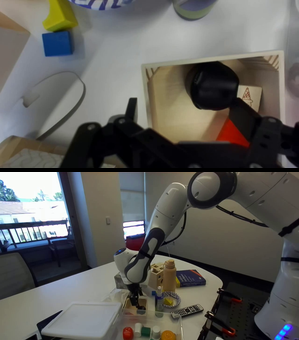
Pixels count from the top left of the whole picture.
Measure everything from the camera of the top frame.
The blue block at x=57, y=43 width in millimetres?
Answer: about 36 mm
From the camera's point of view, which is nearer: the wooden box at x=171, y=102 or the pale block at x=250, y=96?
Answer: the pale block
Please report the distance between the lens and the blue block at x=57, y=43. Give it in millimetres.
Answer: about 217 mm
